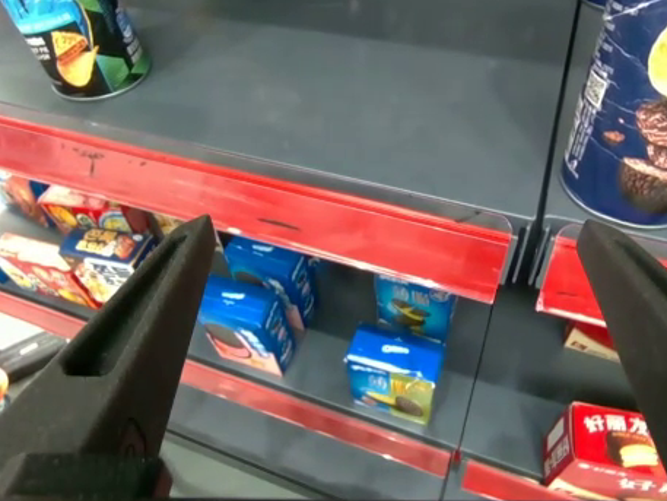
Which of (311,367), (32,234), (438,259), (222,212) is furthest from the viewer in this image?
(32,234)

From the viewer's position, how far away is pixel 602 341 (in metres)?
0.601

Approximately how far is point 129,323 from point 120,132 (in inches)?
10.30

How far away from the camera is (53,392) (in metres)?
0.074

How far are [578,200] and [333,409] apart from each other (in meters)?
0.480

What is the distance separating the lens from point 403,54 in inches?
13.06

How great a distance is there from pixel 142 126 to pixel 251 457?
1006 millimetres

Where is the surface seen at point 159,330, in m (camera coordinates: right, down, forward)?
(-0.032, 0.015, 0.091)

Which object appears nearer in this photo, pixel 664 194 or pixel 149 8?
pixel 664 194

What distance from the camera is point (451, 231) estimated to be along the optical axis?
0.805ft

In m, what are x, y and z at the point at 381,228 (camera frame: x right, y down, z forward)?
(0.027, -0.012, 0.262)

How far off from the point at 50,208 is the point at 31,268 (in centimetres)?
11.7

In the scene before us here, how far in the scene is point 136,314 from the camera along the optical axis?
0.092 m

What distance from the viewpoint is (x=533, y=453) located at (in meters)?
0.559

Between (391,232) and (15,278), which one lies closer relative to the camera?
(391,232)

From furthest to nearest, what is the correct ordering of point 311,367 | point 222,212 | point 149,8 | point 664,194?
point 311,367, point 149,8, point 222,212, point 664,194

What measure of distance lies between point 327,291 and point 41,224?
486 millimetres

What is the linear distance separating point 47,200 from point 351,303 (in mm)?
466

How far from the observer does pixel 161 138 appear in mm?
304

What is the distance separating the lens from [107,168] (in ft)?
1.043

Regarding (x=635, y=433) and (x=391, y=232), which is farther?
(x=635, y=433)

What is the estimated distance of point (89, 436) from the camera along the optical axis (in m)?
0.068

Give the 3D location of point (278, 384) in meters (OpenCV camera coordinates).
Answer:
(-0.074, 0.182, 0.654)
